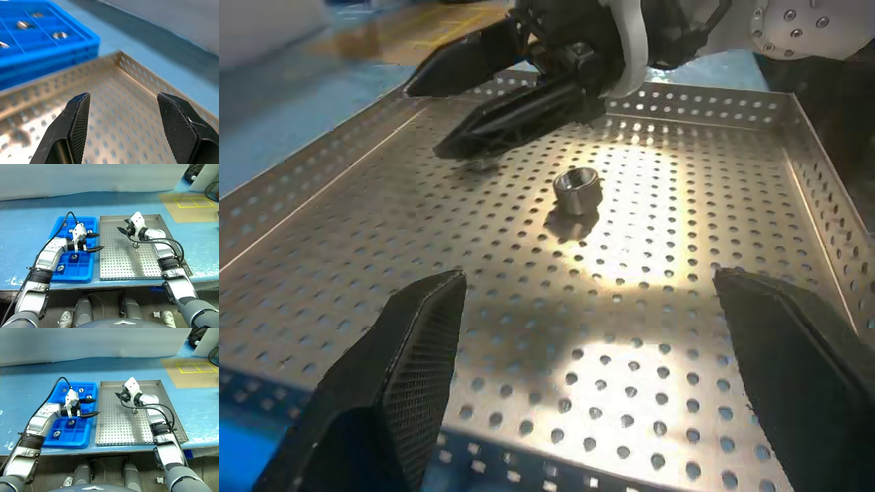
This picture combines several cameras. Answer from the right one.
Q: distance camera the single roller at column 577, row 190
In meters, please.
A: About 0.29 meters.
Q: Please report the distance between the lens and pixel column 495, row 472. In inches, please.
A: About 6 inches.
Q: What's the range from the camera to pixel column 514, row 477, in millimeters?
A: About 155 millimeters.
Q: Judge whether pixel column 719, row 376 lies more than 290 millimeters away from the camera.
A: No.
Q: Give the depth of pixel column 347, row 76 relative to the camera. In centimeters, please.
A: About 56 centimeters.
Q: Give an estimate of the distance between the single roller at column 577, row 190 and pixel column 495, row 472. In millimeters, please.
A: About 190 millimeters.
